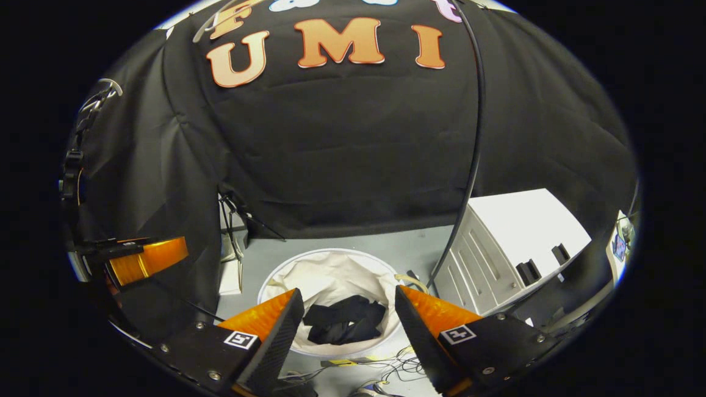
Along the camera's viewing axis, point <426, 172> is 109 centimetres out.
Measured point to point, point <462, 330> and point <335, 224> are 129 centimetres apart.
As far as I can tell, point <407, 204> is 125 centimetres from the camera.
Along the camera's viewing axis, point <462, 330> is 6 centimetres out.
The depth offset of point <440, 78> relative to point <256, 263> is -56 centimetres.
